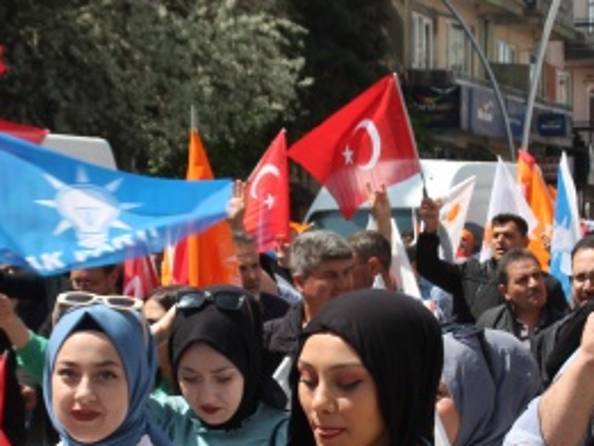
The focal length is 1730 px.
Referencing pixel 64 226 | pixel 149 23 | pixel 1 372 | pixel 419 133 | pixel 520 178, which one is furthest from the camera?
pixel 419 133

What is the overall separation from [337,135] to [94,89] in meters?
14.3

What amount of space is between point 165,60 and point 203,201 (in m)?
18.7

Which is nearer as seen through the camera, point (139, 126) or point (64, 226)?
point (64, 226)

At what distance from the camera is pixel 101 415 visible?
13.2ft

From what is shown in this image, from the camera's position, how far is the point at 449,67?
43.8 m

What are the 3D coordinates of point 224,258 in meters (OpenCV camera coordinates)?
(-0.40, 0.19, 9.52)

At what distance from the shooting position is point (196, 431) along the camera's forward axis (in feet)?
16.4

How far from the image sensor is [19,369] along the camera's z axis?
7138mm

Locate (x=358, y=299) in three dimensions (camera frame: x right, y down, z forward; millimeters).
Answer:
(123, 153, 3460)

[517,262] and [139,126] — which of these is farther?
[139,126]

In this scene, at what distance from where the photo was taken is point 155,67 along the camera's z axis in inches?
1023

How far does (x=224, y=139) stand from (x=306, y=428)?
25118 mm

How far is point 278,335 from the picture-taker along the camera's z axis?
678 cm

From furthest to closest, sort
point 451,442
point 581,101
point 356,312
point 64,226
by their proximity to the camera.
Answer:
point 581,101 → point 64,226 → point 451,442 → point 356,312

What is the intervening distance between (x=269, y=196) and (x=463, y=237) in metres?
4.31

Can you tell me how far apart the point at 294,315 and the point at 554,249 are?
731 cm

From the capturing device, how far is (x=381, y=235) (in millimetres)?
7220

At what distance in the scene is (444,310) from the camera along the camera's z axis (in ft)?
26.0

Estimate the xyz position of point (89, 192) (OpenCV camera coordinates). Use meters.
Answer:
(-0.87, -0.13, 7.30)

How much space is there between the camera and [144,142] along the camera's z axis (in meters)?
26.3

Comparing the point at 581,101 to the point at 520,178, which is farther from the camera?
the point at 581,101

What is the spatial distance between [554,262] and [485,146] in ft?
103
